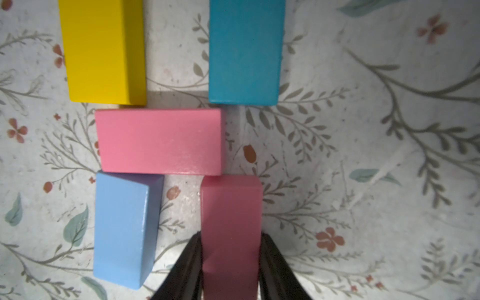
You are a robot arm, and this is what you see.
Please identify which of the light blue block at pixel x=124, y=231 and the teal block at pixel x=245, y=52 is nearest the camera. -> teal block
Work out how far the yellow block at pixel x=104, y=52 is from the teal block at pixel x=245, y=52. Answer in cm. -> 6.2
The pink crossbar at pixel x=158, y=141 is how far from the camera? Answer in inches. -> 3.1
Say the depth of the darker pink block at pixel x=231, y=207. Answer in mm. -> 81
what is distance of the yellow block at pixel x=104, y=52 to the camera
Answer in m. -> 0.073
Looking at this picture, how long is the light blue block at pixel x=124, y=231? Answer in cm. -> 6.1
